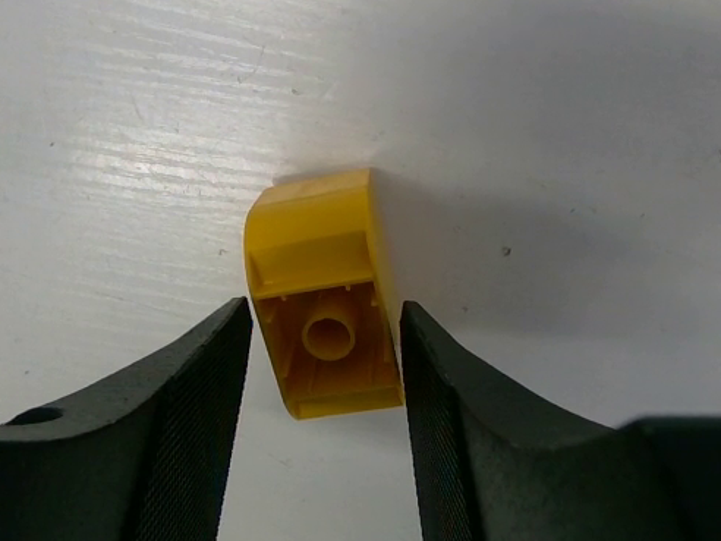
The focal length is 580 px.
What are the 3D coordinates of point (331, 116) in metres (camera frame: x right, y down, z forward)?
(-0.008, -0.043, 0.159)

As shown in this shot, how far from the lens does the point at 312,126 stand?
0.160 metres

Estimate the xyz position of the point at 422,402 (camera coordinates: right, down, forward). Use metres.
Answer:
(0.012, 0.025, 0.111)

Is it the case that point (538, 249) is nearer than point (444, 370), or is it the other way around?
point (444, 370)

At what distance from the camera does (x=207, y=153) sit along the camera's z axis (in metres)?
0.165

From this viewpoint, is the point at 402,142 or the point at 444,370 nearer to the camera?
the point at 444,370

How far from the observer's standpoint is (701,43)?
0.146m

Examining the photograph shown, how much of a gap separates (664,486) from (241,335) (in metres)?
0.116

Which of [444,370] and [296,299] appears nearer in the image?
[444,370]

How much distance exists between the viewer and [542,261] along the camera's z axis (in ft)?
0.571

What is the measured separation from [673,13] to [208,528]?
6.39 inches

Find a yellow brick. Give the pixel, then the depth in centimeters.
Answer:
(323,298), 14.5 centimeters

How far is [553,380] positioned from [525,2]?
0.382 feet

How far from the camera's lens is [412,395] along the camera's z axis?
12.6cm

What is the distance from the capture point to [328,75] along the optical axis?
0.506 feet

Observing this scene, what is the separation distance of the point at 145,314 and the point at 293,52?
0.322 feet

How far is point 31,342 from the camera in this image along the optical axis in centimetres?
19.6

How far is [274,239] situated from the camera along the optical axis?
135 mm
